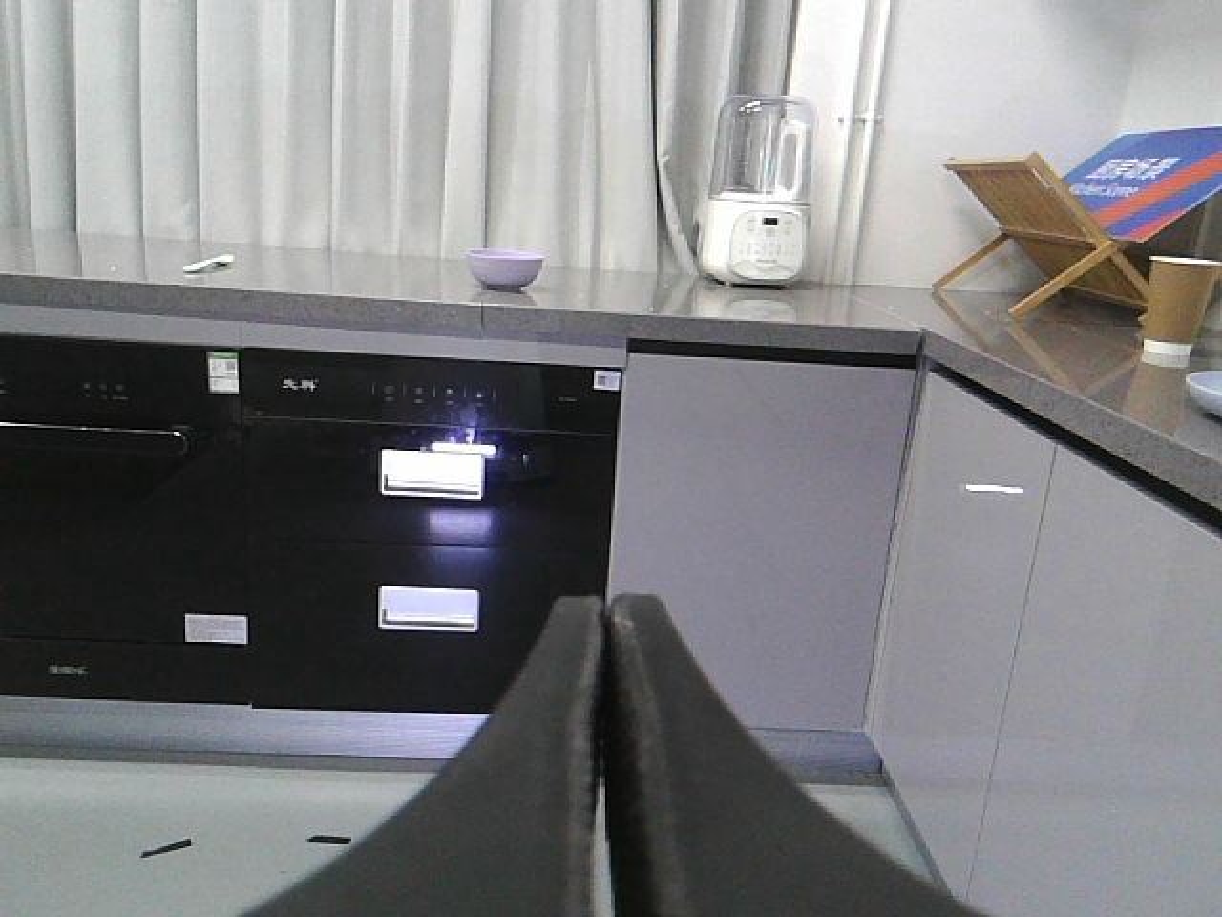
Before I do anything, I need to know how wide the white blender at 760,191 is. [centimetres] 17.9
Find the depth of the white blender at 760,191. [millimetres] 1748
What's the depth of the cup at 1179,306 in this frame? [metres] 1.188
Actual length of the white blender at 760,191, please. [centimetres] 33.5
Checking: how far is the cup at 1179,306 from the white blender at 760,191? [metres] 0.757
